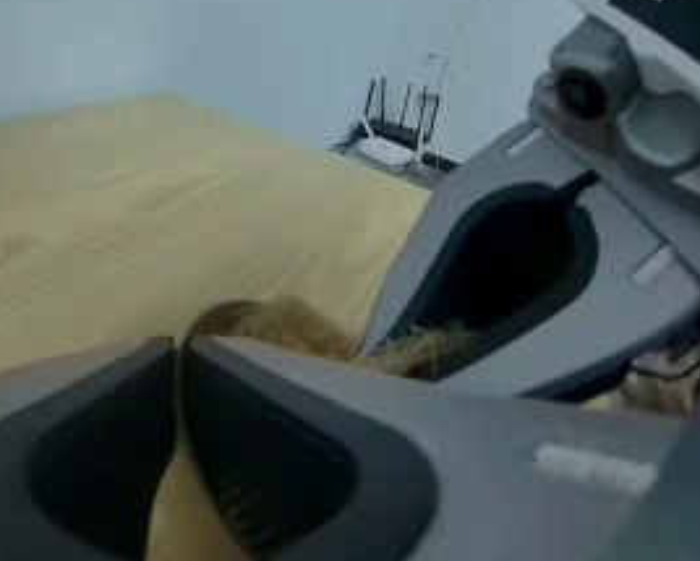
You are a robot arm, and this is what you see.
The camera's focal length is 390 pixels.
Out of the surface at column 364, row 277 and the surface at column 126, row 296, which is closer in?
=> surface at column 126, row 296
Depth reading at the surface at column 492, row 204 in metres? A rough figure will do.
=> 0.15
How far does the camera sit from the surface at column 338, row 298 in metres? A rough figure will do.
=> 0.28
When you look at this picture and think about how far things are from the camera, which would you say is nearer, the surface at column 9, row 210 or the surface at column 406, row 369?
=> surface at column 406, row 369
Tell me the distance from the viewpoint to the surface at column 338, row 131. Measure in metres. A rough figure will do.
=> 1.28
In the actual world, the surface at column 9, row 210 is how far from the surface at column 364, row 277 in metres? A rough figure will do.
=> 0.27
